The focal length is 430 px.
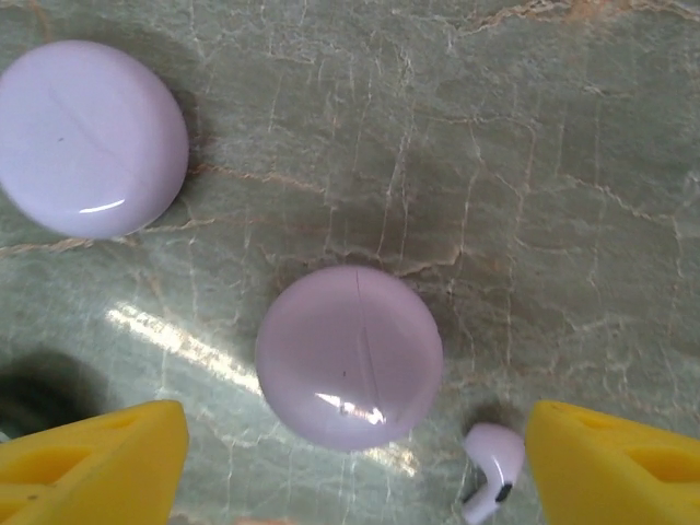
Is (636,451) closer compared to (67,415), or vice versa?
(636,451)

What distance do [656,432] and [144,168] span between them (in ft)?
0.394

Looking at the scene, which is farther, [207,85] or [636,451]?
[207,85]

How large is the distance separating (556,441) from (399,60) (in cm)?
9.7

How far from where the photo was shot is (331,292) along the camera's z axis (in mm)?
109

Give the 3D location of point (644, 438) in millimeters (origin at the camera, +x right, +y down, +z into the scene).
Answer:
(49, 30, 72)

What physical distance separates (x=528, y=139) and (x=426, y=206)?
32 mm

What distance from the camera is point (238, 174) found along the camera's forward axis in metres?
0.121

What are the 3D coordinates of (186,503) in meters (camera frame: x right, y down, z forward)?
(-0.054, 0.079, 0.137)

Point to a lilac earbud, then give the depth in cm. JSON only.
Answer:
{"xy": [491, 474], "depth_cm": 11.6}

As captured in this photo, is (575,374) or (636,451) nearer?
(636,451)

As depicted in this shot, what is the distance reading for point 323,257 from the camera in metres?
0.123

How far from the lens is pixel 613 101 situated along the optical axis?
0.365 ft

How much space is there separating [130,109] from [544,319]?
121 millimetres

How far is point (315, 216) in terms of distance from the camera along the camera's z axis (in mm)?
121

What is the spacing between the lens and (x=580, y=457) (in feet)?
0.237

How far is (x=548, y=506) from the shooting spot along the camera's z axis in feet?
0.276

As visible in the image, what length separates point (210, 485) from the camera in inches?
5.35
